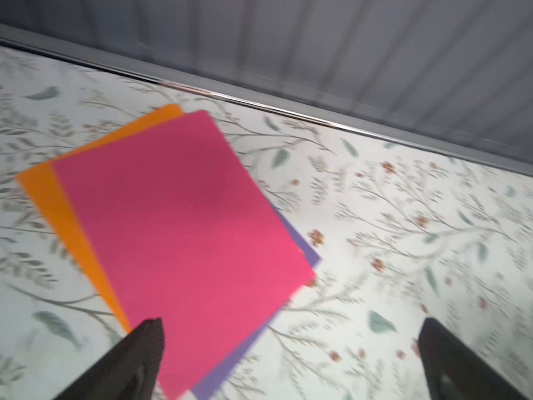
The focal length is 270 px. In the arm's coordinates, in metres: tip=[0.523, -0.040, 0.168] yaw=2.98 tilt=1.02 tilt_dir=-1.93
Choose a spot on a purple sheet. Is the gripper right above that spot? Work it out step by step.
Purple sheet: at (208, 386)
Spot straight below the gripper: (233, 337)
Gap right in the picture ≈ -0.016 m
Gap up in the picture ≈ -0.030 m
Picture right, in the arm's axes = (cos(yaw), sin(yaw)) = (cos(2.98), sin(2.98)) = (-0.987, 0.161)
Picture up, in the arm's axes = (-sin(yaw), cos(yaw)) = (-0.161, -0.987)
Move = gap right × picture right + gap up × picture up = -0.016 × (-0.987, 0.161) + (-0.030) × (-0.161, -0.987) = (0.021, 0.027) m
Goal = tip + move = (0.523, -0.040) + (0.021, 0.027) = (0.544, -0.013) m
Distance to move = √(0.021² + 0.027²) = 0.034 m
Lined up (within 0.02 m)? 0.034 ≥ 0.02, so no
